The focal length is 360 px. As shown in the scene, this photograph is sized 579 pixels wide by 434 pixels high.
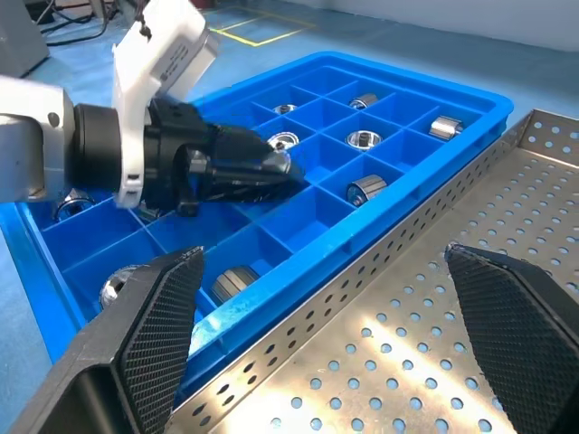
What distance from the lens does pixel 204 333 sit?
16.5 centimetres

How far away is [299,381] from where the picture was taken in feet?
0.674

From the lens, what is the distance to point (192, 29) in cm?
17.9

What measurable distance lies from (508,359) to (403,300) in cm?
17.3

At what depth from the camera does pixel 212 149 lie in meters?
0.221

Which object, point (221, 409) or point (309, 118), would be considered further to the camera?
point (309, 118)

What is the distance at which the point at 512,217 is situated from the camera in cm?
29.2

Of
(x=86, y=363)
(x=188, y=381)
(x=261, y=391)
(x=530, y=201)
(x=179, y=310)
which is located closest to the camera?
(x=86, y=363)

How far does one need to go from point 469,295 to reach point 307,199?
0.626ft

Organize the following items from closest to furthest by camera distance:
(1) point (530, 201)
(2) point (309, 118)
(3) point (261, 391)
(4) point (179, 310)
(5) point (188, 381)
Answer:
(4) point (179, 310) → (5) point (188, 381) → (3) point (261, 391) → (1) point (530, 201) → (2) point (309, 118)

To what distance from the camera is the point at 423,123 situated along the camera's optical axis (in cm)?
34.8

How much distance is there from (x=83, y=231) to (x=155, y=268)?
224 mm

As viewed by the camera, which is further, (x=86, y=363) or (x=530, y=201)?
(x=530, y=201)

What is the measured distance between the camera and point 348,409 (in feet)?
0.634

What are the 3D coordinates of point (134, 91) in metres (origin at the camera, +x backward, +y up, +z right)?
(-0.189, 0.065, -0.078)

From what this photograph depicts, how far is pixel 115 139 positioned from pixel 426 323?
218 mm

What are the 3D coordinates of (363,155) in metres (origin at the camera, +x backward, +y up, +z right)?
(-0.301, 0.051, 0.068)

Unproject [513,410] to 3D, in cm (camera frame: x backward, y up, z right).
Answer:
(-7.3, -4.1, 4.8)

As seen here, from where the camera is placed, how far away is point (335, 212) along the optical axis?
274 millimetres

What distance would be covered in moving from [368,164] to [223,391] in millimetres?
207

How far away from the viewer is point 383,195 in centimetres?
23.5

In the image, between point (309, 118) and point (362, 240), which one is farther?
point (309, 118)

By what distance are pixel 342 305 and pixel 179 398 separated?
115 mm
